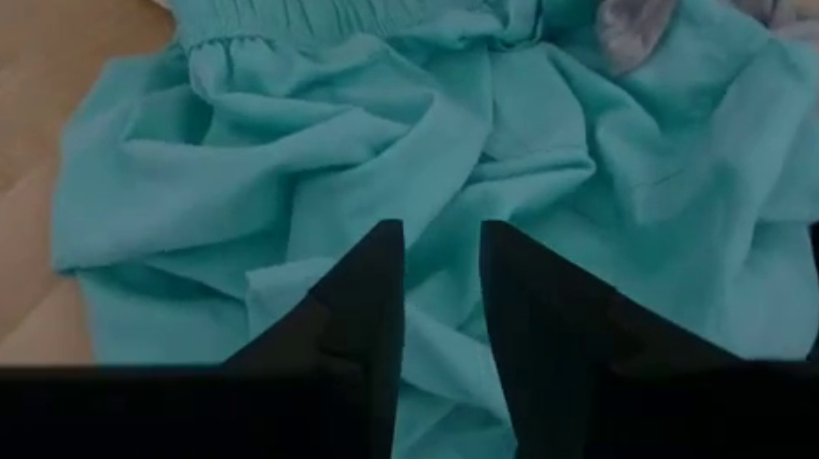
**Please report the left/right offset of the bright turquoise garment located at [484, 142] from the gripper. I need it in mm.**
right by 25 millimeters

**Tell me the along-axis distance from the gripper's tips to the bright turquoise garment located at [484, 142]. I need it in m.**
0.112 meters

